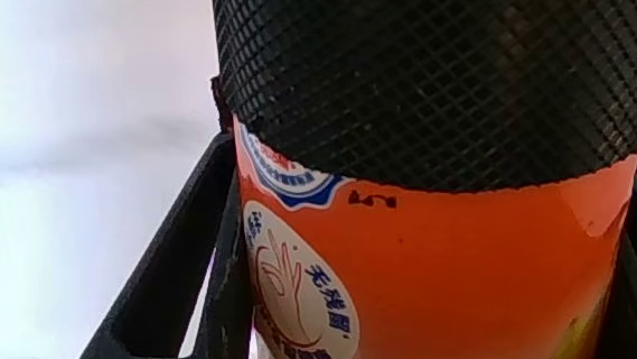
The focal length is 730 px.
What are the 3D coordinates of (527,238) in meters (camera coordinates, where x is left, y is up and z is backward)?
(-0.024, -0.007, -0.081)

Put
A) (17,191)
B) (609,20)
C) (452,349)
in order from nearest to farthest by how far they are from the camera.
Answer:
(609,20)
(452,349)
(17,191)

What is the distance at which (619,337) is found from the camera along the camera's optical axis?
0.097m

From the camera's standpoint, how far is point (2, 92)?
35.8 cm

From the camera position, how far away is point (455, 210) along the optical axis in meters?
0.079

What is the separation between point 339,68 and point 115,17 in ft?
0.966

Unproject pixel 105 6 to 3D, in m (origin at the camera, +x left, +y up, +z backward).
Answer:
(0.098, 0.080, -0.339)

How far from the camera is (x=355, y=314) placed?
9.0cm

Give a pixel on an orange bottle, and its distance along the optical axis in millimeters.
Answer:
(452, 303), 85 millimeters

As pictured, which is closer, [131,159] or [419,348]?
[419,348]

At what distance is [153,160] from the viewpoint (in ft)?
1.331

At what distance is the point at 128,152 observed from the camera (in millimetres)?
398

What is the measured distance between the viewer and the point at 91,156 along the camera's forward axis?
39.4 cm

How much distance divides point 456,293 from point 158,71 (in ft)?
1.009

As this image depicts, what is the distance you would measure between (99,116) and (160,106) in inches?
1.24

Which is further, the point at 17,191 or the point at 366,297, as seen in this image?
the point at 17,191

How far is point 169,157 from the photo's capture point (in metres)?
0.406

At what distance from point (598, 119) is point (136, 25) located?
30.5cm
